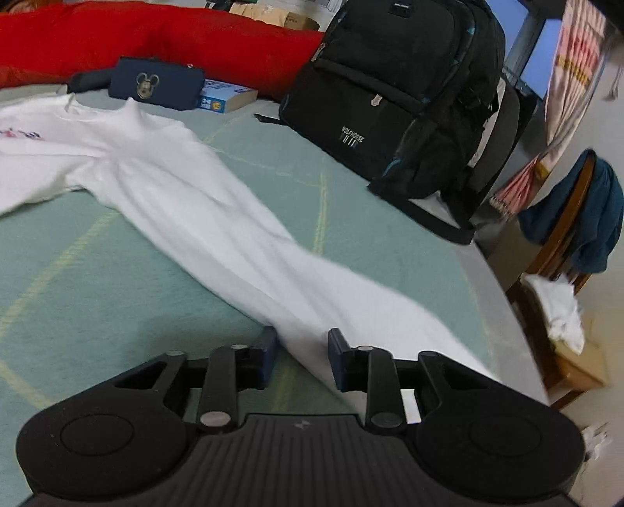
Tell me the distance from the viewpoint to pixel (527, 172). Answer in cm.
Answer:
129.7
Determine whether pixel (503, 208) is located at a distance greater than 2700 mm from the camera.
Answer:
no
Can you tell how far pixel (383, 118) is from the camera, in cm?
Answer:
38.1
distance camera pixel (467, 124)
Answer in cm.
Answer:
35.7
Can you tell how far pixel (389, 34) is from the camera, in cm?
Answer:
33.4
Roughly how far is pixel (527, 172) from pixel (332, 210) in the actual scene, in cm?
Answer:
174.6
